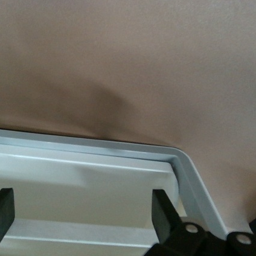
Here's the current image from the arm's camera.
The separation between the fingertips and the lowest drawer at x=54, y=180 measures 53 millimeters.
